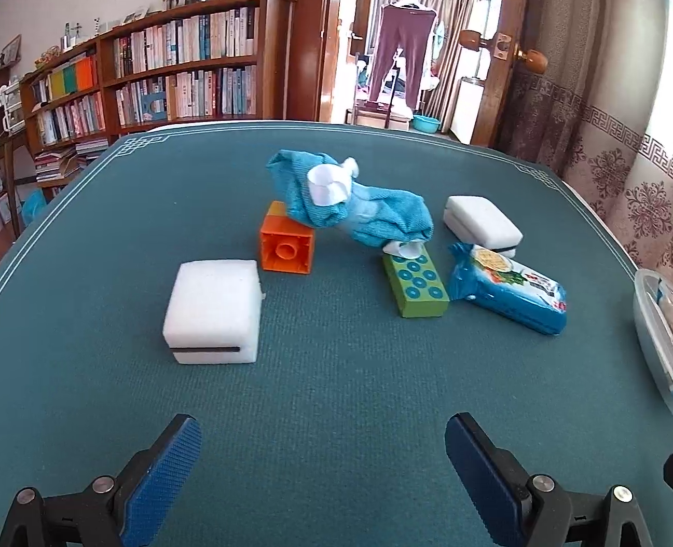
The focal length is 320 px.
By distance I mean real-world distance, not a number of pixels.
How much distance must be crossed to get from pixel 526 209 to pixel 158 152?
47.6 centimetres

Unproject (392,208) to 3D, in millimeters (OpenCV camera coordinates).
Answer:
(36, -43, 204)

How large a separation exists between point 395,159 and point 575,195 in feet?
1.14

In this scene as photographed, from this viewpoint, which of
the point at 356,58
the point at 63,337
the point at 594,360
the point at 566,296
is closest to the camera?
the point at 63,337

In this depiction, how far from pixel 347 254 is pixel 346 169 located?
0.07 metres

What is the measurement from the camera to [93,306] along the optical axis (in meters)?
0.17

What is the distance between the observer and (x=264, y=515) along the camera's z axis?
10.1 centimetres

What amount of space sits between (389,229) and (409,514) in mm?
159

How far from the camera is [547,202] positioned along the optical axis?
379 mm

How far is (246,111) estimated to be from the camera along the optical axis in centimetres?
111.5

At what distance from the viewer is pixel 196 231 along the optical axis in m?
0.24

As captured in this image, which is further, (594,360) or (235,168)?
(235,168)

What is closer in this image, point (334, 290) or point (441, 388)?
point (441, 388)

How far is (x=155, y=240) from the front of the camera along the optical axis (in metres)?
0.23

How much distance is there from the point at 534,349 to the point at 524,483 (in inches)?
5.83

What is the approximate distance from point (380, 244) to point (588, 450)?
0.19 meters

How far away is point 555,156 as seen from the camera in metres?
0.70

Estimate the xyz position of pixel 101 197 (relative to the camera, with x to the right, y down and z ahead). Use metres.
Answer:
(-0.255, -0.096, 0.279)

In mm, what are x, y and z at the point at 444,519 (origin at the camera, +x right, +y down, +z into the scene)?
(50, 106, 104)

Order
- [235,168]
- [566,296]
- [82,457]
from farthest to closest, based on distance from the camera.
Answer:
[235,168] > [566,296] > [82,457]

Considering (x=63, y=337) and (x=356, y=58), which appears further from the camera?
(x=356, y=58)

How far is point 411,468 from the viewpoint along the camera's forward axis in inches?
4.84

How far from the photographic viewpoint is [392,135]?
453mm
